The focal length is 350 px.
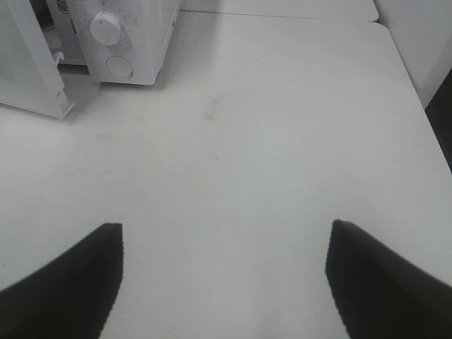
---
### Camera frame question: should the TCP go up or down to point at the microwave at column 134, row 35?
up

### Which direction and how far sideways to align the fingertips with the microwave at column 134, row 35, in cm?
left by 11.0 cm

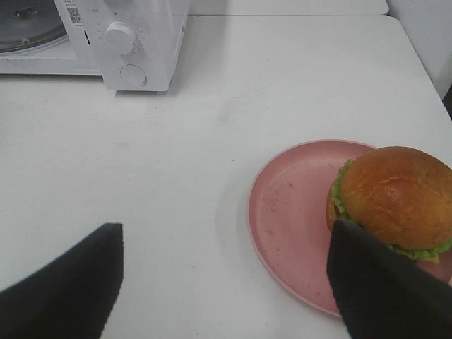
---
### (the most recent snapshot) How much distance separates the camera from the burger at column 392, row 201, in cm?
30.0 cm

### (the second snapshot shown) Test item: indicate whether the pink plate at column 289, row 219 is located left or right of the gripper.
right

